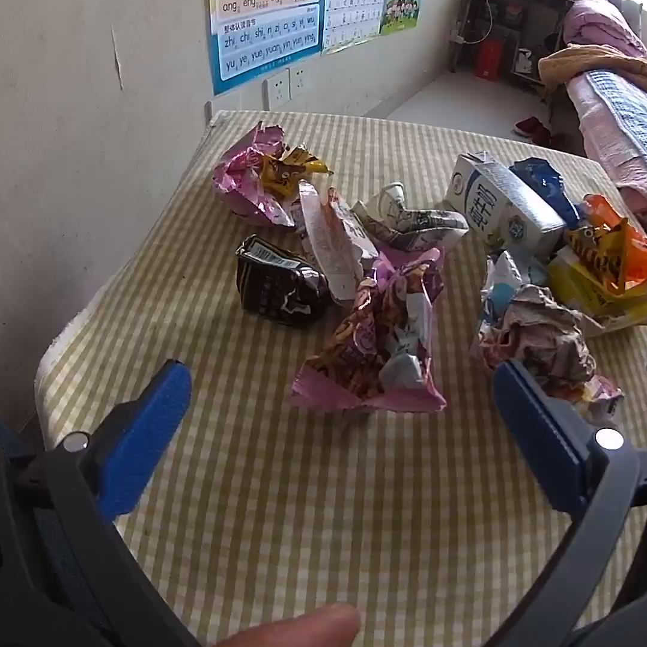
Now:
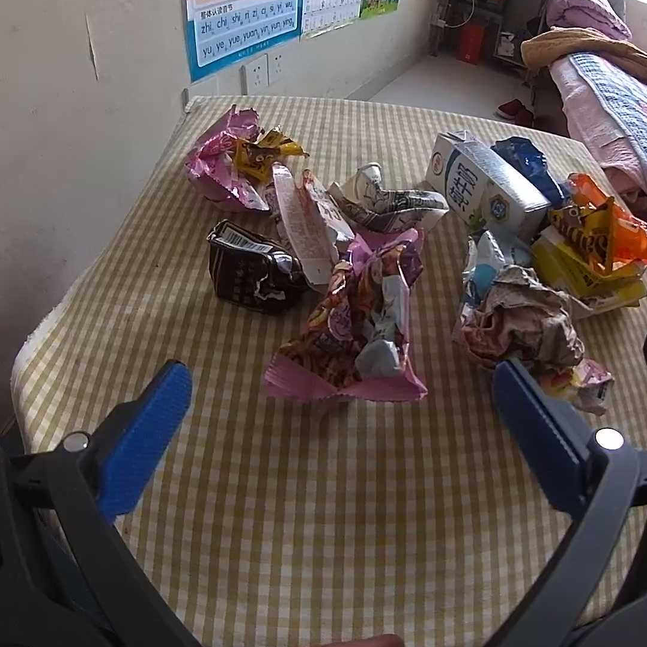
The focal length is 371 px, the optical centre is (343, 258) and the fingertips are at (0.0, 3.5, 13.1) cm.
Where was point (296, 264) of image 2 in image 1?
[322, 280]
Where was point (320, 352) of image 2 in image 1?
[345, 364]
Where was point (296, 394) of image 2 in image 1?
[320, 404]
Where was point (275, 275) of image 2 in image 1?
[302, 290]
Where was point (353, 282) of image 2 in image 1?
[377, 298]
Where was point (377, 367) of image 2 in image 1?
[400, 380]
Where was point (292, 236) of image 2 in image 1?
[318, 252]
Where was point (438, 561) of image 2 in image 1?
[450, 568]
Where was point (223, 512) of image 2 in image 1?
[244, 516]
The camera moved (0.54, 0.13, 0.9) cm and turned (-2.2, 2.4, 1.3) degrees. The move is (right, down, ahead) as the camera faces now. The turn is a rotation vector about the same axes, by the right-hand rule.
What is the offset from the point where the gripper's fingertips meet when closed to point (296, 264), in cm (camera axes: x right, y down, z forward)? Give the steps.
Match in image 1: (322, 280)
Lens distortion: small
Without the rotation = (322, 280) rotated by (2.2, -2.4, -1.3) degrees = (307, 266)
Parallax in x = 307 − 296 = 11 px
Pixels from centre = 307 − 343 = -36 px
Depth = (focal length × move right − pixels from centre × move ahead) / parallax = (371 × 0.54 − (-36) × 0.9) / 11 = (200.34 − (-32.4)) / 11 = 232.74 / 11 = 21.2 cm
Right of the camera = (x − centre x) × depth / focal length = (296 − 343) × 21.2 / 371 = -2.7 cm
Down from the camera = (y − centre y) × depth / focal length = (264 − 258) × 21.2 / 371 = 0.3 cm
From the fingertips = (right, down, depth) − fingertips = (-2.7, 0.3, 21.2) − (0.0, 3.5, 13.1) = (-2.7, -3.2, 8.1) cm
Between the fingers? no
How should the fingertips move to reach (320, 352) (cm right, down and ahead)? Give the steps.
Match in image 1: (345, 364)
Lens distortion: small
Without the rotation = (345, 364) rotated by (2.2, -2.4, -1.3) degrees = (332, 349)
Parallax in x = 332 − 320 = 12 px
Pixels from centre = 332 − 343 = -11 px
Depth = (focal length × move right − pixels from centre × move ahead) / parallax = (371 × 0.54 − (-11) × 0.9) / 12 = (200.34 − (-9.9)) / 12 = 210.24 / 12 = 17.5 cm
Right of the camera ≈ -1.1 cm
Down from the camera ≈ 4.6 cm
From the fingertips = (right, down, depth) − fingertips = (-1.1, 4.6, 17.5) − (0.0, 3.5, 13.1) = (-1.1, 1.1, 4.4) cm
Between the fingers? no
